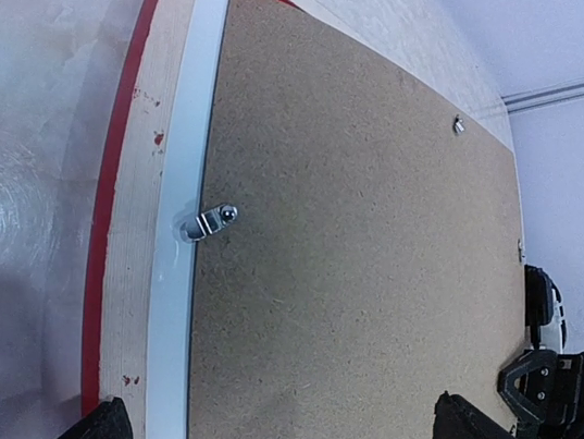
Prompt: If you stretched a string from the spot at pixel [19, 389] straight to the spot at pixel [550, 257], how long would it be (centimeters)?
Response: Approx. 80.9 cm

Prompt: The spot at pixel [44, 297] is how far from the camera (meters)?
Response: Approx. 0.100 m

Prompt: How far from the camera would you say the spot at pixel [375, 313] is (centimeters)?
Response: Approx. 18.7 cm

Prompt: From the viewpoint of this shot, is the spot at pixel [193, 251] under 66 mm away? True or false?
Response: False

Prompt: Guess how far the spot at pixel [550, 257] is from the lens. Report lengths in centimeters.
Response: Approx. 63.8 cm

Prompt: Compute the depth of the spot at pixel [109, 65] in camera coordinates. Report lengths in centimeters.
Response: Approx. 12.5 cm

